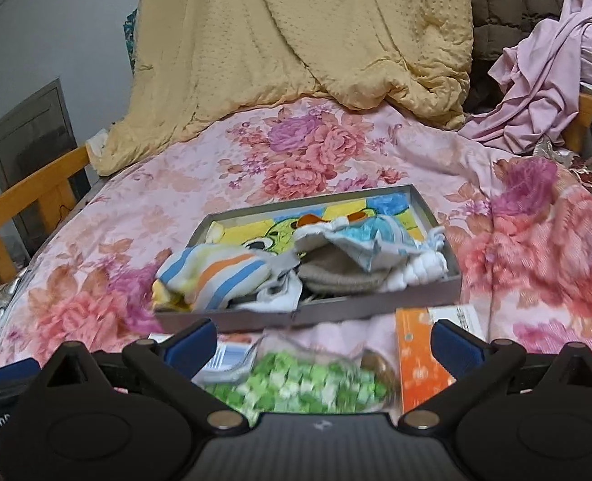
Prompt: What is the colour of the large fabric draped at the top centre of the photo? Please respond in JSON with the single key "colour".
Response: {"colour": "yellow"}

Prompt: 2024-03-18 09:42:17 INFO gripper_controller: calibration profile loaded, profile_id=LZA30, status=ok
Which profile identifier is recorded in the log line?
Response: The recorded profile identifier is LZA30.

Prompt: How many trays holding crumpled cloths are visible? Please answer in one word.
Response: One

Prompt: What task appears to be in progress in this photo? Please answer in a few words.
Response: Handling or sorting cloths

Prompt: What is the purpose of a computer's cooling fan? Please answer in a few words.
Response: To prevent components from overheating

Prompt: Is the spot at pixel (238, 175) or is the spot at pixel (514, 319) the farther one from the camera?
Response: the spot at pixel (238, 175)

